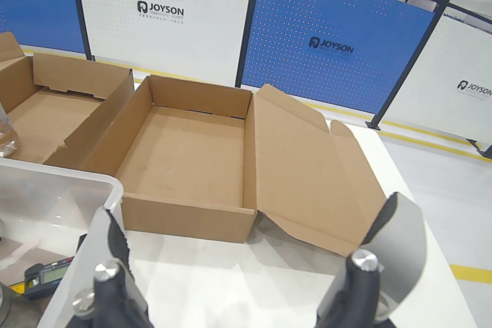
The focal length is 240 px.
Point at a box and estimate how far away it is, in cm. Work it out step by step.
Location: (199, 157)
Endpoints: (66, 141), (375, 178)
Span in pixels = √((375 - 66)² + (178 - 141)²) = 311 px
True span ≈ 52.0 cm
Distance from the camera = focal length · true span / span in pixels = 240 · 52.0 / 311 = 40.1 cm
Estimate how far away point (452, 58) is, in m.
1.920
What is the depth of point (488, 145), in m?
2.453
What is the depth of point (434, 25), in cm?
177.5
